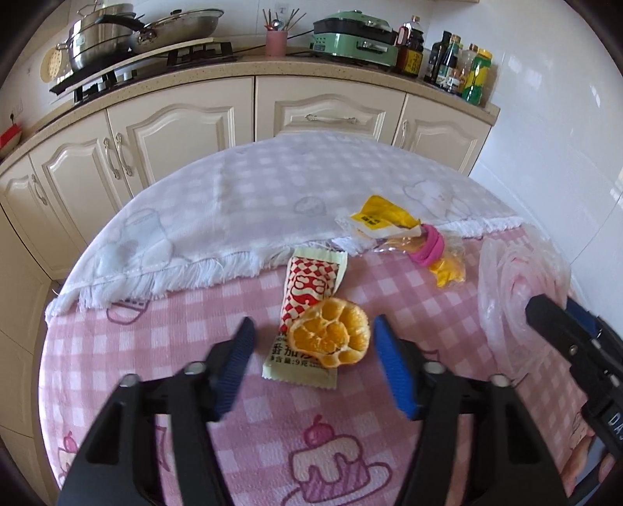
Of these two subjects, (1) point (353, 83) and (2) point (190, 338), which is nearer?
(2) point (190, 338)

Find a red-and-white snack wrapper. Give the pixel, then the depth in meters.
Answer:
[307,283], 0.135 meters

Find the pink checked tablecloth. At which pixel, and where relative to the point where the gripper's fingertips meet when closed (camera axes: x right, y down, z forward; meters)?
(155,342), offset (-0.088, 0.011, -0.023)

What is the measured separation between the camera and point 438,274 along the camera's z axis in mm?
152

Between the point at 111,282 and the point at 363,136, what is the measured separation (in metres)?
0.668

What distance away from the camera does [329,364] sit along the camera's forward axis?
0.348 feet

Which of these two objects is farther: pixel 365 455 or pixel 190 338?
pixel 190 338

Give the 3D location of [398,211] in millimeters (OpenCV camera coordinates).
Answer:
(52, -30, 138)

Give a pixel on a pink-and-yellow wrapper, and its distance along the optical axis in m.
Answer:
[435, 253], 0.141 m

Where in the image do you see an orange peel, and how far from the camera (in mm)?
[330,338], 115 mm

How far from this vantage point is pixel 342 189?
0.691 ft

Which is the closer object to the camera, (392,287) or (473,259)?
(392,287)

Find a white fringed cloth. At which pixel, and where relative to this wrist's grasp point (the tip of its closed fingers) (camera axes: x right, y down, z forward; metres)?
[249,210], offset (-0.050, -0.073, 0.047)

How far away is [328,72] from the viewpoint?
1.446 ft

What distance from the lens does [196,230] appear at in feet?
0.523

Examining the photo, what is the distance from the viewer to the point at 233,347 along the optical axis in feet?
0.287

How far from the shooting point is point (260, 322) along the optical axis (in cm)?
12.6

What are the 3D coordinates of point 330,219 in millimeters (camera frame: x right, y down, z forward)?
(13, -32, 182)

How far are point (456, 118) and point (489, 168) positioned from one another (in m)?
0.244

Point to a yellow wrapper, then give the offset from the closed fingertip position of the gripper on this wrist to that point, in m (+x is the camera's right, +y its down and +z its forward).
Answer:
(379, 220), offset (0.041, -0.060, 0.014)

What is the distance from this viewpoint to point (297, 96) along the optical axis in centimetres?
48.3

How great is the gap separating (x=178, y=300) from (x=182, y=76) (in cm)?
54.7

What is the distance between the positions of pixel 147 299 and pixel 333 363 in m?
0.116
